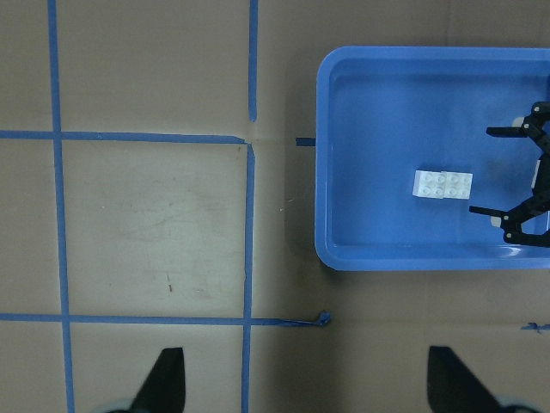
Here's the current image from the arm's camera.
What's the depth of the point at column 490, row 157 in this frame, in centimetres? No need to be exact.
51
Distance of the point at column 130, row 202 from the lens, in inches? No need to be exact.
20
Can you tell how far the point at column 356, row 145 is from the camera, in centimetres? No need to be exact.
50
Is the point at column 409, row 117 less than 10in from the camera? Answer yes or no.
No
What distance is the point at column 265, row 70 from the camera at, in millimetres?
489
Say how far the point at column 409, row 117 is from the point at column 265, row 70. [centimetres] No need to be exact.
19
